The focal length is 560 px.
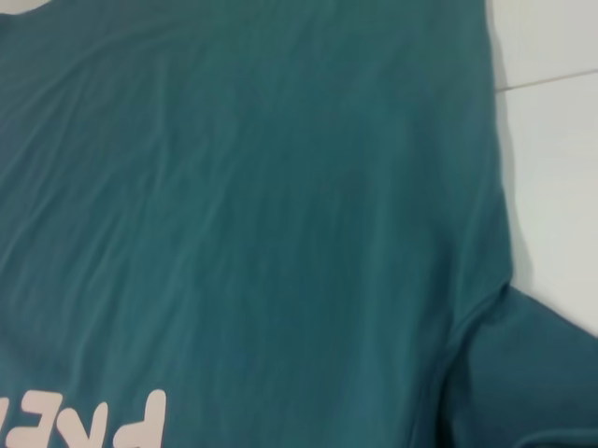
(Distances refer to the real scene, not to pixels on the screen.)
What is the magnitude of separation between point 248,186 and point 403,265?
0.125 m

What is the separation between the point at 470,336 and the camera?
0.791ft

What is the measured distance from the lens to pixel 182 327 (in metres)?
0.313

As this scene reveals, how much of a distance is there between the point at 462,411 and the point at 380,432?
0.033 m

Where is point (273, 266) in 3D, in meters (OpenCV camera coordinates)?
(-0.017, 0.022, 0.309)

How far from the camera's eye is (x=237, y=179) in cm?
36.2

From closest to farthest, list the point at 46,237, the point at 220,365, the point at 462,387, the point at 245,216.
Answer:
1. the point at 462,387
2. the point at 220,365
3. the point at 245,216
4. the point at 46,237

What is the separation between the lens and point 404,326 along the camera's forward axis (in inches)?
9.84

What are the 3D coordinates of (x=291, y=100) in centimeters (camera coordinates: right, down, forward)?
(-0.9, -8.6, 38.4)

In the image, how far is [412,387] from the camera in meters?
0.232

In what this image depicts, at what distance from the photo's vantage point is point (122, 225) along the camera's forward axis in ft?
1.258

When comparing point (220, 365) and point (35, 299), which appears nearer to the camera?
point (220, 365)

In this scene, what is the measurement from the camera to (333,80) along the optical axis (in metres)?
0.376

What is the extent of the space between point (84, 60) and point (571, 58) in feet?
1.423

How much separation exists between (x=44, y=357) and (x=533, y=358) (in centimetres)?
27.7

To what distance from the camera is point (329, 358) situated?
0.263 meters

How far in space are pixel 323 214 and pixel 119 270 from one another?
14.0 cm

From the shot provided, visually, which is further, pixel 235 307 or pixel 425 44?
pixel 425 44

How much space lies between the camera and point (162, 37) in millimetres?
507

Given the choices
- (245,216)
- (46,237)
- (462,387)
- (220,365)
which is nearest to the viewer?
(462,387)

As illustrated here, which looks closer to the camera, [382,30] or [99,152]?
[382,30]

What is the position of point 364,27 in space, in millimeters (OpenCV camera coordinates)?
(42, -138, 393)

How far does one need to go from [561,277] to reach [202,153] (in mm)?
244
